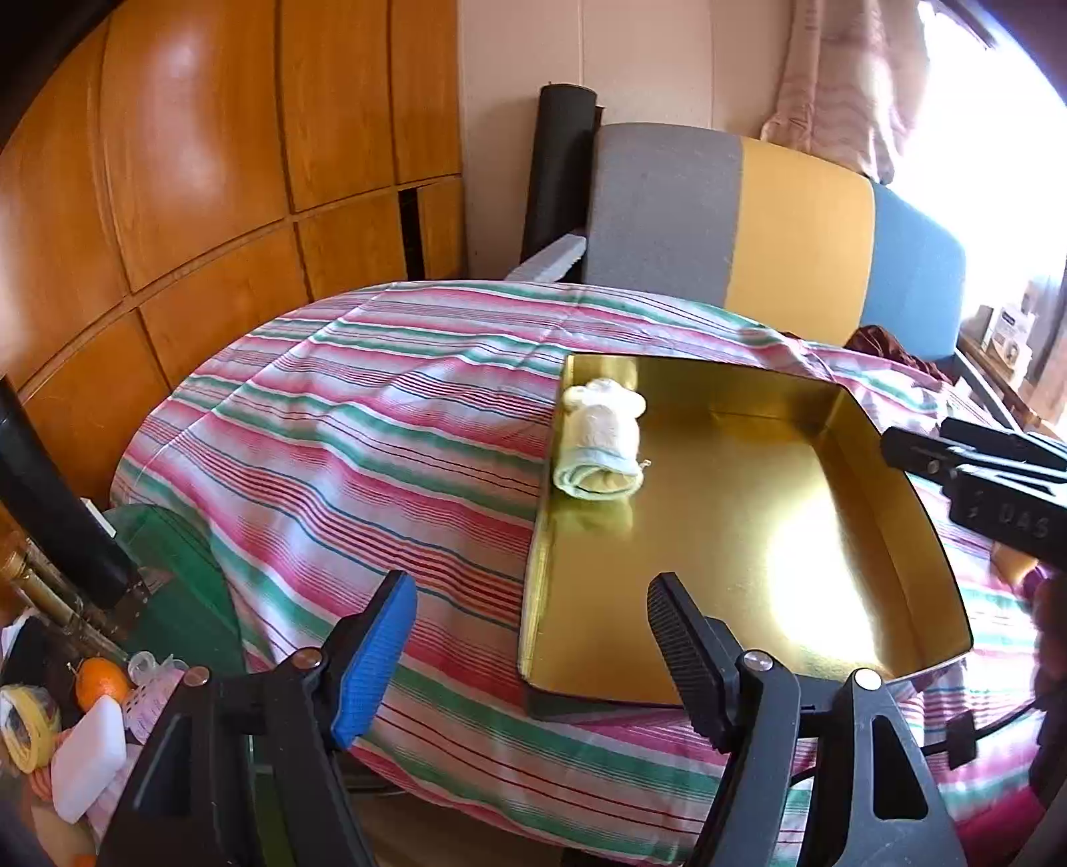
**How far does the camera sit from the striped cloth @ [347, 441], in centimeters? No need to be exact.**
32

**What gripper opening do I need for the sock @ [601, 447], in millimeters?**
54

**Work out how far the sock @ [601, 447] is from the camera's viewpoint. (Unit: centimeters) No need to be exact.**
25

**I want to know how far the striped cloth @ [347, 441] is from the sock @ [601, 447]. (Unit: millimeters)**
209

